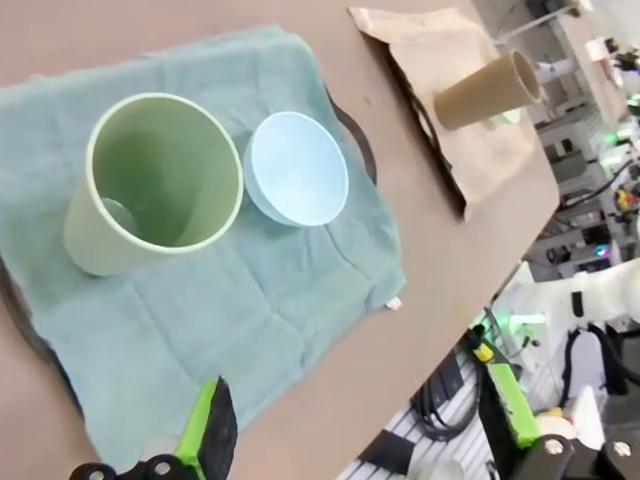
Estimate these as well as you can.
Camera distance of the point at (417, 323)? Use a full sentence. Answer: The z-distance from the camera to the point at (417, 323) is 58.5 cm.
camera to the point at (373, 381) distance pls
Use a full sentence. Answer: The distance between the lens and the point at (373, 381) is 51.7 cm.
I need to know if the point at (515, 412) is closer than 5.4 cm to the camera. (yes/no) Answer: No.
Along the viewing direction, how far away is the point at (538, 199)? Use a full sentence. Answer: The distance from the camera to the point at (538, 199) is 93.1 cm.
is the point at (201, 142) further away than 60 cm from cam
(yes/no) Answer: No.
